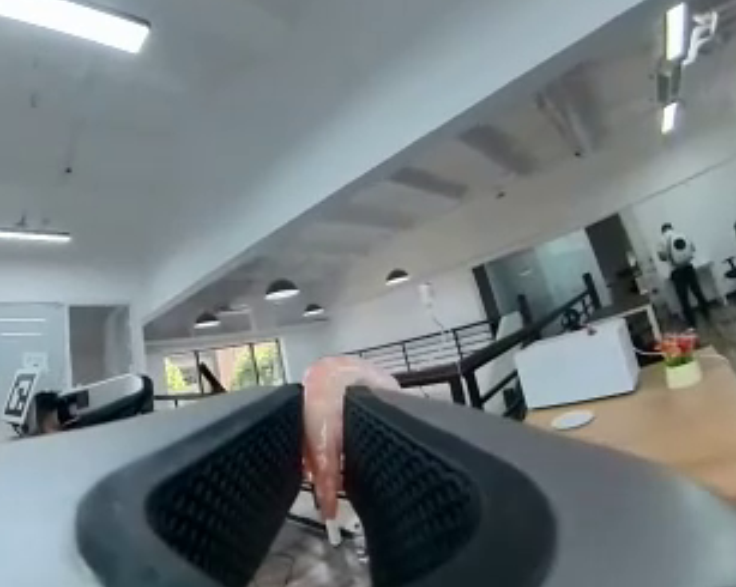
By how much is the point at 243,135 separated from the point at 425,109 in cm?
194.9

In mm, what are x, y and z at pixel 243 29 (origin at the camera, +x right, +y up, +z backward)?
(-974, 2073, -2264)

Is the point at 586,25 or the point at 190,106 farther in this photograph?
the point at 190,106

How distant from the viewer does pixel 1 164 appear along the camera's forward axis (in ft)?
9.058

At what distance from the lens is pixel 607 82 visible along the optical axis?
12.681 feet

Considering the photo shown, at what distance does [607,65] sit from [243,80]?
14.147ft

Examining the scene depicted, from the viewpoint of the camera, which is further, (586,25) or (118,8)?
(118,8)

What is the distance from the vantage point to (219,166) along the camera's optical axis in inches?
129.06

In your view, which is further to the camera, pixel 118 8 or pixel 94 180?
pixel 94 180

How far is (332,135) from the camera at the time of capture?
2.242 m

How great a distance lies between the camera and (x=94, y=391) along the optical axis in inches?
12.38

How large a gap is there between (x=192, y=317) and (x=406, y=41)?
7.111 meters

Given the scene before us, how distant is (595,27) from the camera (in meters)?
1.156

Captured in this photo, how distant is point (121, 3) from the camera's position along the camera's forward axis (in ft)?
5.414

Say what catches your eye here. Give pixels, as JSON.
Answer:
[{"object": "pink shrimp", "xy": [324, 420]}]

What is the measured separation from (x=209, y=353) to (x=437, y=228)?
5.879 meters

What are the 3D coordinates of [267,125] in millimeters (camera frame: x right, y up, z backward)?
(-837, 1390, -2714)

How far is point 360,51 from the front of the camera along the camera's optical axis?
2.011 m
